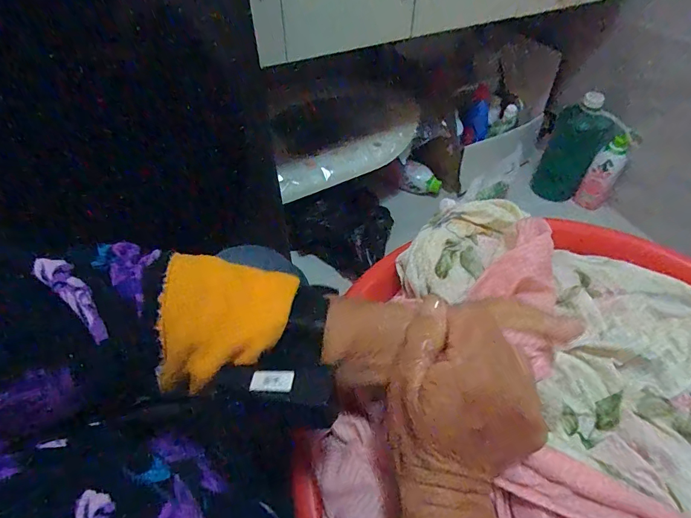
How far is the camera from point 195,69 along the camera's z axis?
21.53 inches

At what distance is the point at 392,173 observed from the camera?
3.369 ft

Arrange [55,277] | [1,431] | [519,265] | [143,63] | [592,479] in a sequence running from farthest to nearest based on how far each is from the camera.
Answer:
1. [143,63]
2. [519,265]
3. [592,479]
4. [55,277]
5. [1,431]

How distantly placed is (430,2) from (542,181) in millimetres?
595

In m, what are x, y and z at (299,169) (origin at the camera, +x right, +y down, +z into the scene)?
(-0.094, -0.183, 0.881)

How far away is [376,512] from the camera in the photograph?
26.9cm

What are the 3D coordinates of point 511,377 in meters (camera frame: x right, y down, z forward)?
(0.088, 0.062, 0.227)

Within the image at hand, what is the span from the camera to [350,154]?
3.008 ft

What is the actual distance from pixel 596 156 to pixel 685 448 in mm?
859

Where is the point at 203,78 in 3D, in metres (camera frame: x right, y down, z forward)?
(-0.191, -0.241, 0.575)

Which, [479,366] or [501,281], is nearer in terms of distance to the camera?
[479,366]

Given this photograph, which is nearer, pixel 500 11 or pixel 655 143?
pixel 500 11

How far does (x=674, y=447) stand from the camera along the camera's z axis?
32.1 cm

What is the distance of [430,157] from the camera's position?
3.379 ft

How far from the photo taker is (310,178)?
35.43 inches

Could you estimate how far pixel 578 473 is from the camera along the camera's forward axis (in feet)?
0.825

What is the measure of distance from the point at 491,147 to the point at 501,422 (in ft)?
3.185

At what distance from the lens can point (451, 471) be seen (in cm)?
21.8

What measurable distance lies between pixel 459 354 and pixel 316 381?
0.101 m

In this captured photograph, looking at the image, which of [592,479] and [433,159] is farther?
[433,159]

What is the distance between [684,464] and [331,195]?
2.411ft

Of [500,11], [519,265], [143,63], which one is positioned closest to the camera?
[519,265]

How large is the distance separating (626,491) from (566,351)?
4.69 inches
